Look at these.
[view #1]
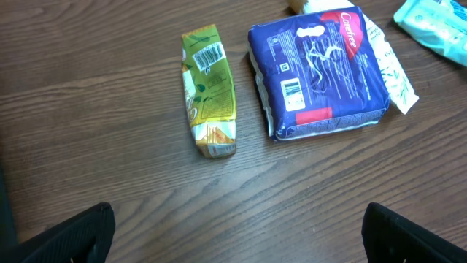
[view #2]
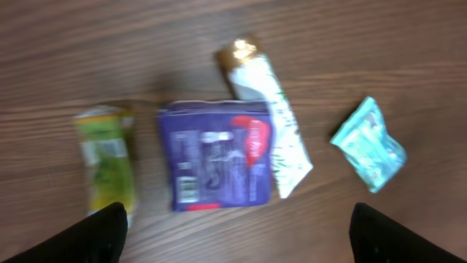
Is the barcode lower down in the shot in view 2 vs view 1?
Yes
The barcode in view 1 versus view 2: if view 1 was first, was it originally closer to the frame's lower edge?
No
